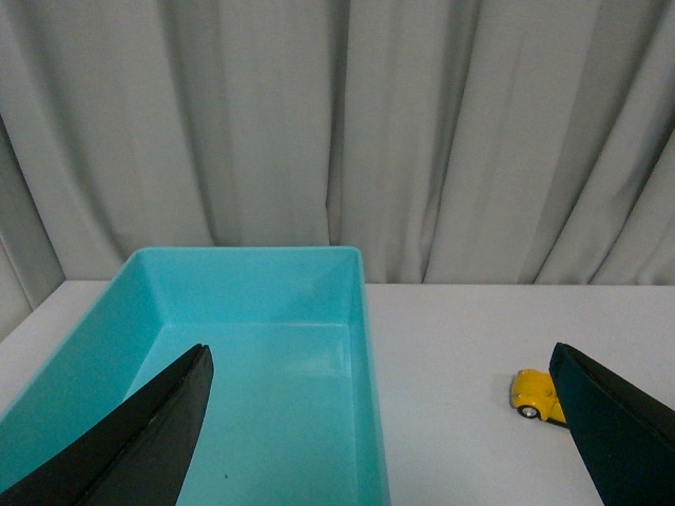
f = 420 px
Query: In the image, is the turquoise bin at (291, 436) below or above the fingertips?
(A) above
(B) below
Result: B
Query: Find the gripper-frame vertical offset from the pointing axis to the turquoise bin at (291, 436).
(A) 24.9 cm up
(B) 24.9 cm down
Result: B
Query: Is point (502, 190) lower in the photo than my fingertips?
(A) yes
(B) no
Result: B
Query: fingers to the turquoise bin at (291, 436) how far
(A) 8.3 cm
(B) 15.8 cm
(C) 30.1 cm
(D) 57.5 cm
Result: C
